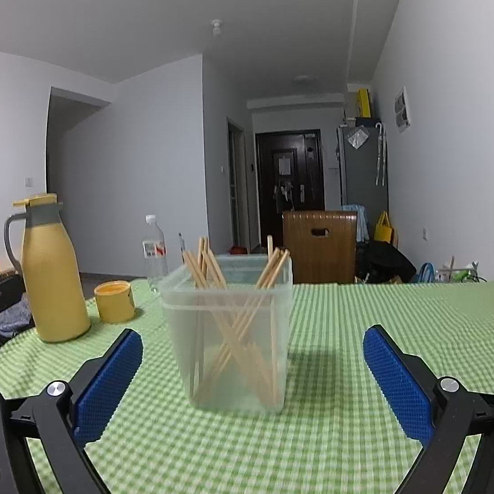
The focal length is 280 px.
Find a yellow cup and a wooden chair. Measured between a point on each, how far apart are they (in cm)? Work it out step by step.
Yellow cup: pixel (114, 299), depth ≈ 56.8 cm
Wooden chair: pixel (319, 244), depth ≈ 138.8 cm
Difference across the image ≈ 67.3 cm
Depth difference = 138.8 - 56.8 = 82.0 cm
Straight-line distance = √(difference across the image² + depth difference²) = √(67.3² + 82.0²) = 106.1 cm
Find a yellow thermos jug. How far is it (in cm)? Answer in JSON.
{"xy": [50, 271], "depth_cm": 44.9}
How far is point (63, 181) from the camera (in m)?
3.362
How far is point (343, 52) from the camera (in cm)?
249.4
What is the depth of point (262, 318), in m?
0.274
